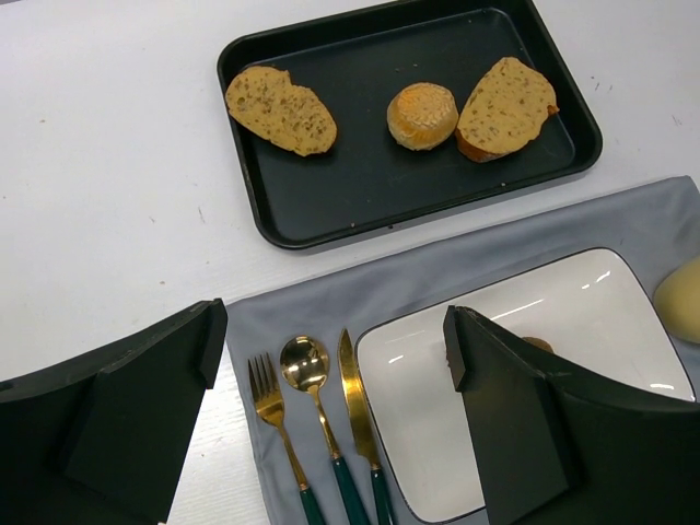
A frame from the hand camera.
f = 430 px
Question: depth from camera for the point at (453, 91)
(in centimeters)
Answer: 44.8 centimeters

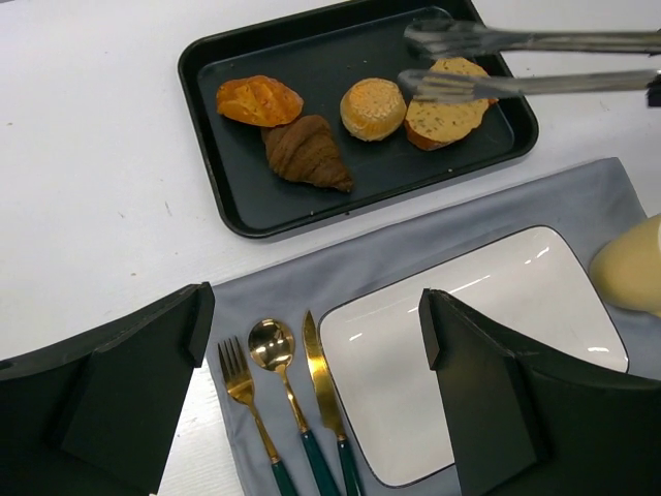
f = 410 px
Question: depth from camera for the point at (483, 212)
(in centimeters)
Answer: 40.4 centimeters

